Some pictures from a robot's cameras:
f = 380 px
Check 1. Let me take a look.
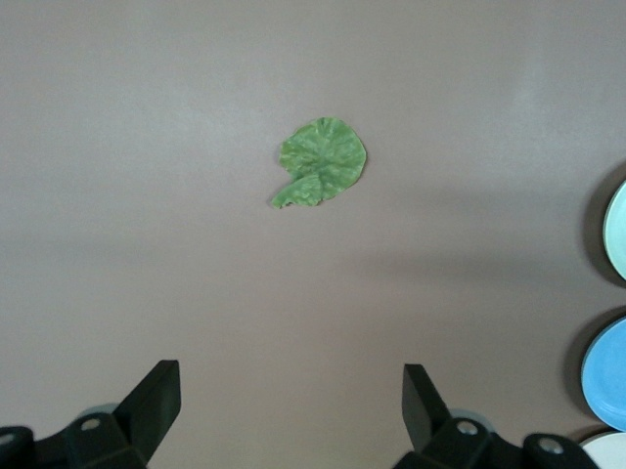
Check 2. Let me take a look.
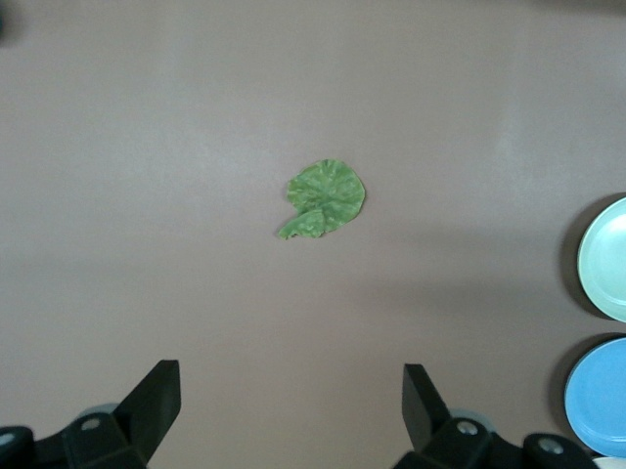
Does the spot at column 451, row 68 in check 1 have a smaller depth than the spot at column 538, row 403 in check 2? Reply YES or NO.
YES.
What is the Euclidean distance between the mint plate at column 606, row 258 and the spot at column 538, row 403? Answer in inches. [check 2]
9.9
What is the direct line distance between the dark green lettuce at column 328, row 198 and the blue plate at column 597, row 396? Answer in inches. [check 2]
20.7
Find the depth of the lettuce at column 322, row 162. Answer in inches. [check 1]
20.6
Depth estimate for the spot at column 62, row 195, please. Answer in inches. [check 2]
23.8
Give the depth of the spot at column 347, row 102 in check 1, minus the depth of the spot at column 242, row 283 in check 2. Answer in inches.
-3.8
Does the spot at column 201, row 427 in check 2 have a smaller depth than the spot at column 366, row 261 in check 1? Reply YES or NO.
NO.
